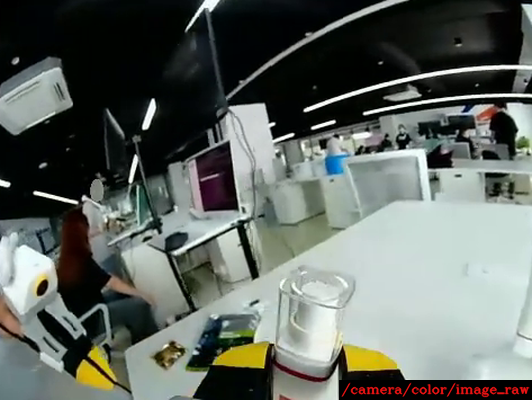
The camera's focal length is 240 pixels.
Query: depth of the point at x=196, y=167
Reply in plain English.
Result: It's roughly 87.6 cm from the lens.
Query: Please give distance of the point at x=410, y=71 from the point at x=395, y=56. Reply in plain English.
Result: About 79.4 cm.
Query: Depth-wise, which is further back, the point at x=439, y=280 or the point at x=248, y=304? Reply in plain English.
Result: The point at x=248, y=304 is the farther one.
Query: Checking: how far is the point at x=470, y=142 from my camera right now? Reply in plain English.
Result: That's 290.8 cm.
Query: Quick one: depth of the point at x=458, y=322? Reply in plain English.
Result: The depth is 22.0 cm.
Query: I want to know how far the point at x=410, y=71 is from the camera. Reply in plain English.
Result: It's 361.2 cm away.
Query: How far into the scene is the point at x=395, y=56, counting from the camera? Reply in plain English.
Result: It's about 313.0 cm away.
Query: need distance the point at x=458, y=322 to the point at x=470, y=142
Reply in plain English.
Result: Around 434.8 cm.
